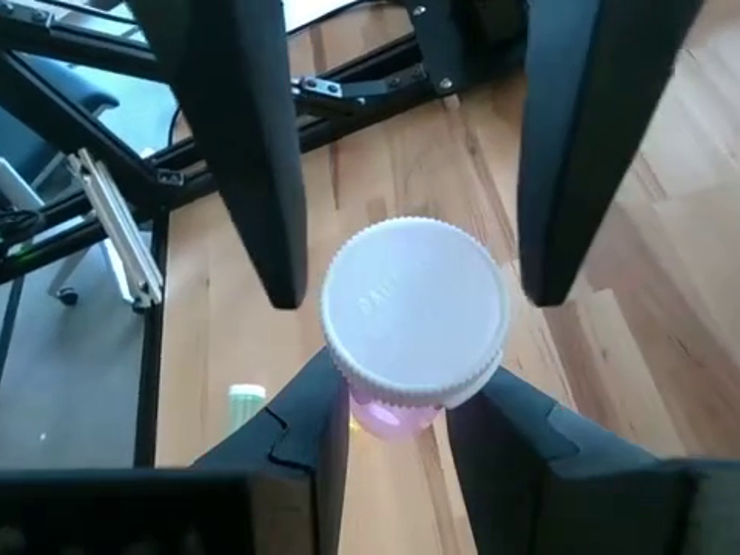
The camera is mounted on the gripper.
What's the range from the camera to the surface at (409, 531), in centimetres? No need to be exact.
30
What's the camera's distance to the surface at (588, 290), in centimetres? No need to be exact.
33
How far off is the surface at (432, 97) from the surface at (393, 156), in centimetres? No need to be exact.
6
